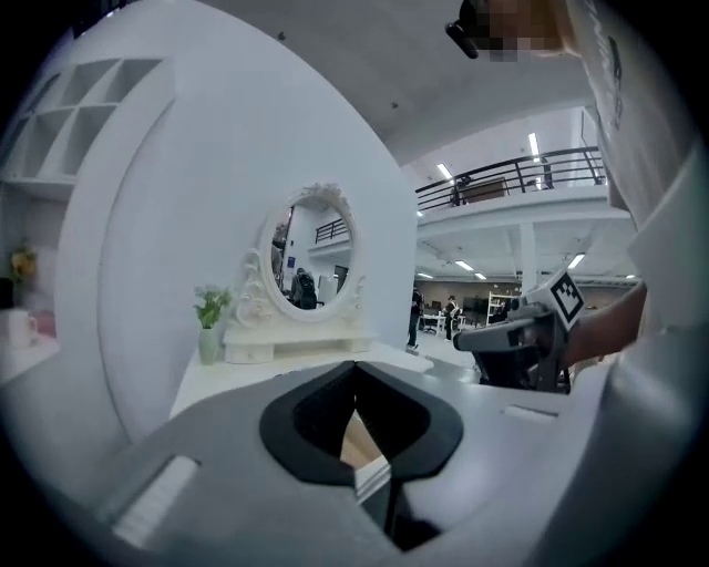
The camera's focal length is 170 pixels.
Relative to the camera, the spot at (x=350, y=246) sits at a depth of 100.3 cm.
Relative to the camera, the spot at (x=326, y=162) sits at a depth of 86.5 cm.
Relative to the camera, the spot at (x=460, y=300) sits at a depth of 606.4 cm.
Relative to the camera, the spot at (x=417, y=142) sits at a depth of 347.0 cm.
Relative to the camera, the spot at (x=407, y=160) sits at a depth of 386.2 cm.
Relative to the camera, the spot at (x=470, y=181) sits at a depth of 276.2 cm.
